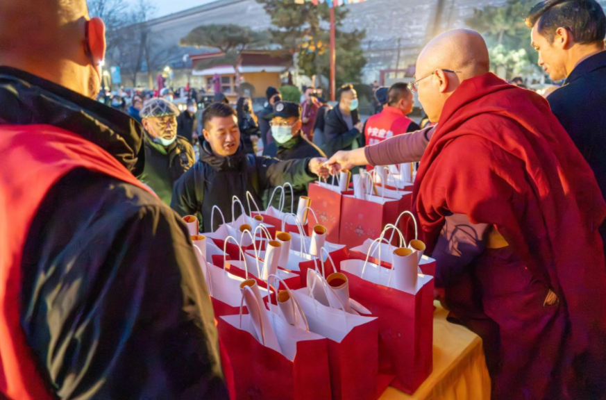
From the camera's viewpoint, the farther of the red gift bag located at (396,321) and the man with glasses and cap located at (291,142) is the man with glasses and cap.
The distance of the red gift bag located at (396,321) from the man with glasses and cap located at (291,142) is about 1.81 metres.
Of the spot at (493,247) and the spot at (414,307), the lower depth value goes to the spot at (414,307).
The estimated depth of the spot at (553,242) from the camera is 1.31 metres.
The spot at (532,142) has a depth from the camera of 1.30 metres.
